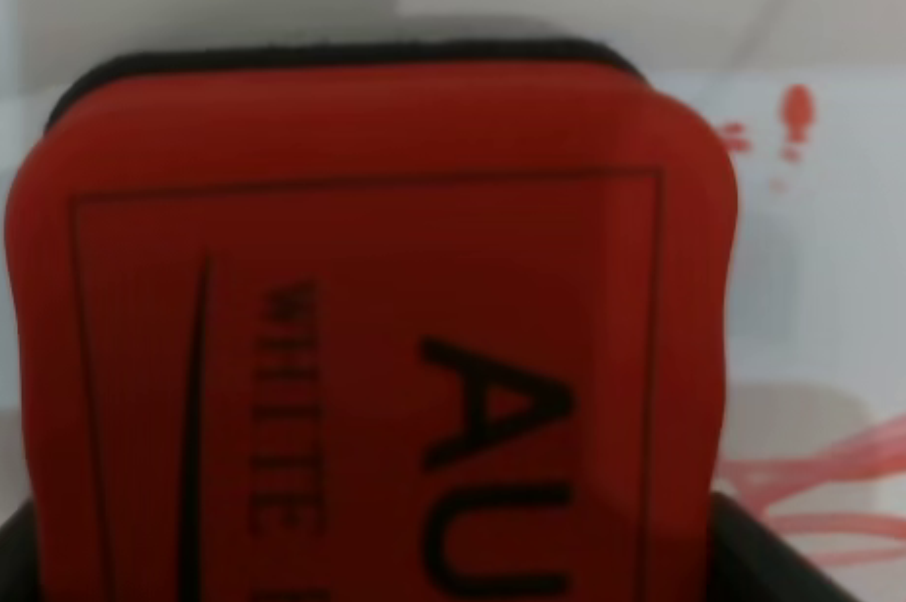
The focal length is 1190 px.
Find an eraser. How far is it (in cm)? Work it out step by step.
Position in the image: (370, 417)
Edge pixels: (22, 384), (724, 384)
Apparent size = 724 - 22 = 702 px
Actual size ≈ 5.1 cm
Distance = focal length · actual size / apparent size = 1190 · 5.1 / 702 = 8.6 cm
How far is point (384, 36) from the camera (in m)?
0.103
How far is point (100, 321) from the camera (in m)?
0.084
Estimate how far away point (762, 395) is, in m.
0.116
